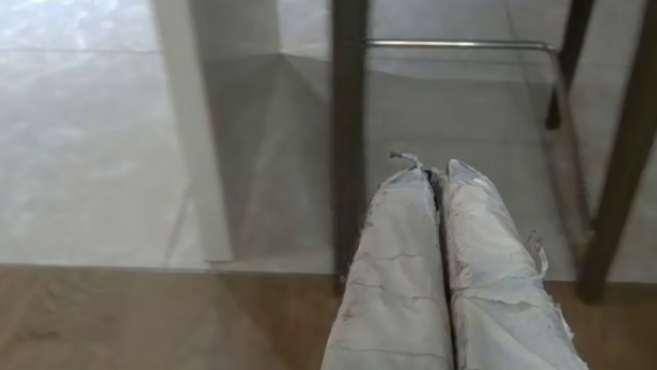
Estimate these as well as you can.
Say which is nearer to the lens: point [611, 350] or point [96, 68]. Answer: point [611, 350]
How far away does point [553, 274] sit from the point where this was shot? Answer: roughly 1.01 m
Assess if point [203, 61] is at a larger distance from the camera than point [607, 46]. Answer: no
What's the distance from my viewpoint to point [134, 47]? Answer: roughly 1.52 m
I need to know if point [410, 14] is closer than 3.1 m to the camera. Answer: yes
